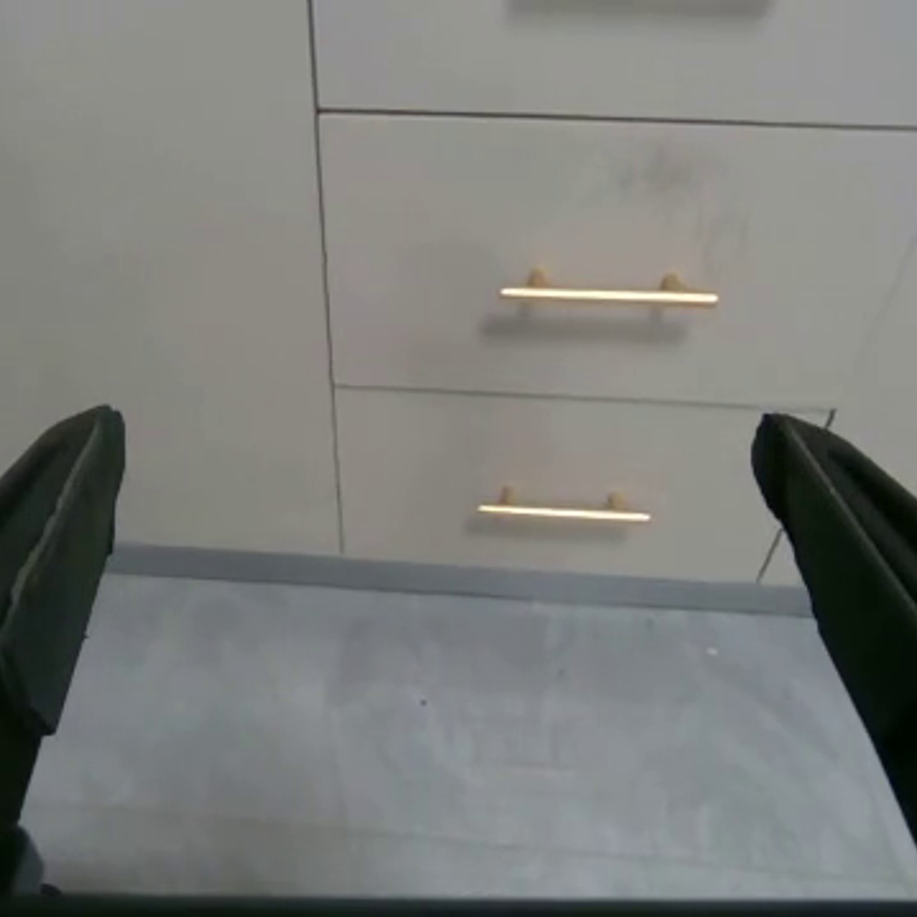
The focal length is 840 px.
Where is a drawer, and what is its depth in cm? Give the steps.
Position in the image: (772, 213)
Edge pixels: (331, 253), (895, 271)
Size in pixels = sqrt((895 - 331)^2 + (271 - 253)^2) = 564 px
Real size: about 40.1 cm
Depth = focal length * real size / size in pixels = 840 * 40.1 / 564 = 59.7 cm
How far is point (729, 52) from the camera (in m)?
0.50
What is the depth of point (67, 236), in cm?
61.4
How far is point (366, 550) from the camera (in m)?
0.83
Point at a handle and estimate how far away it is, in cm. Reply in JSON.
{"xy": [675, 295], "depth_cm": 60.1}
